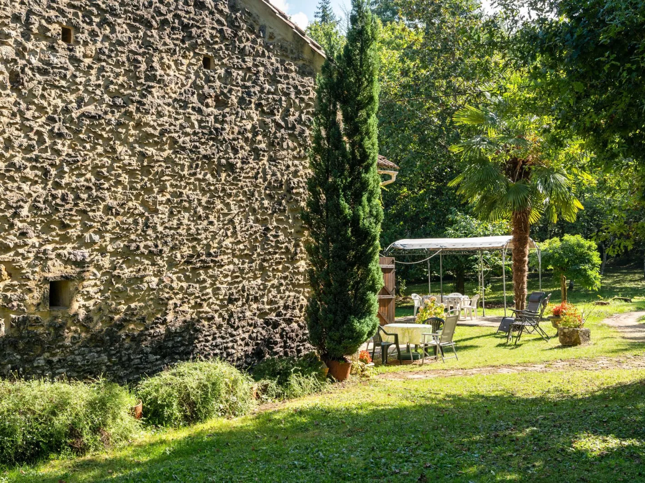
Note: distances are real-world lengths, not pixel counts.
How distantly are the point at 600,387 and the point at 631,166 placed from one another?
3.17 m

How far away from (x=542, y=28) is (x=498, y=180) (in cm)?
797

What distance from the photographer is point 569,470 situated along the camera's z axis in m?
4.69

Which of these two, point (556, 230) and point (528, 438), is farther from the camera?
point (556, 230)

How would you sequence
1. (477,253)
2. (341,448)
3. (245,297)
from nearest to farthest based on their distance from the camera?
(341,448), (245,297), (477,253)

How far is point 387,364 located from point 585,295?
16259 mm

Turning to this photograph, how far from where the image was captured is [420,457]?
206 inches

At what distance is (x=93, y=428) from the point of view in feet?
19.4

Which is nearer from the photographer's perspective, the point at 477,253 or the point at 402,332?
the point at 402,332

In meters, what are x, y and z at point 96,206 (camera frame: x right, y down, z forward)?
(-2.70, -0.42, 6.91)

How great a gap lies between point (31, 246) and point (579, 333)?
10.5 m

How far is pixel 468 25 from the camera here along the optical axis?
20.4 m

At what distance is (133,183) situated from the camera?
7275 millimetres

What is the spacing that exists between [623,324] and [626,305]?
5.00 m

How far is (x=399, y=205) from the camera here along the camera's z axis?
24109 millimetres

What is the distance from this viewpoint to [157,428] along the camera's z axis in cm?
660

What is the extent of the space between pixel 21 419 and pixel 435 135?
748 inches

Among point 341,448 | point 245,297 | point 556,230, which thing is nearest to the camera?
point 341,448

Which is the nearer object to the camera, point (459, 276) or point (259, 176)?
point (259, 176)

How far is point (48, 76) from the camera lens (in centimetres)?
653

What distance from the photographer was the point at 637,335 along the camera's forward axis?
1337cm

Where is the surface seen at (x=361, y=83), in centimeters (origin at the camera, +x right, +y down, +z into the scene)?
(59, -240, 889)

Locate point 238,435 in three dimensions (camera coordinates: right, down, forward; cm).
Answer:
(-90, 209, 627)
